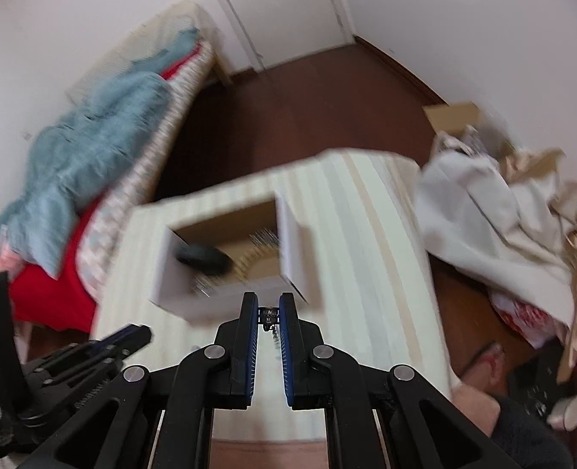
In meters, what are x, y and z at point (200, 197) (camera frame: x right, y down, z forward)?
(-0.172, -0.072, 0.492)

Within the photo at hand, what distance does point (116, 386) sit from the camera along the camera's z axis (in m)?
0.053

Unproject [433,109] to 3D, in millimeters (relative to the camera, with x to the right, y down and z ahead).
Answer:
(512, -426, 734)

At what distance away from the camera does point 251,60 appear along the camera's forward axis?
195.6 cm

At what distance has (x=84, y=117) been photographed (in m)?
1.200

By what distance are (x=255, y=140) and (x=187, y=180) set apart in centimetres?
43.8

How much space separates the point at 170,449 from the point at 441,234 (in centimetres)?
77.1

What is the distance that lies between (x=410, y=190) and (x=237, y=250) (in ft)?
1.026

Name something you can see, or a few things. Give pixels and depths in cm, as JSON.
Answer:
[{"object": "tiny dark trinket", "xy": [268, 317], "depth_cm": 12.3}]

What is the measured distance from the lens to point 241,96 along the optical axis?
182.7cm

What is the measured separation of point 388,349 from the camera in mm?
247

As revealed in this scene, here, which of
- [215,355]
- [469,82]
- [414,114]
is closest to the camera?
[215,355]

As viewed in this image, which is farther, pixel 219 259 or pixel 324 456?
pixel 219 259

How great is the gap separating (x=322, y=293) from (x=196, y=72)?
152.1cm

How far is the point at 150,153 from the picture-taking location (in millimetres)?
770

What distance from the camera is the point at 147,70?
156.9 centimetres

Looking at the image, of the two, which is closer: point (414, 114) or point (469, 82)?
point (469, 82)

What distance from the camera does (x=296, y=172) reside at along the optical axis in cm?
44.0
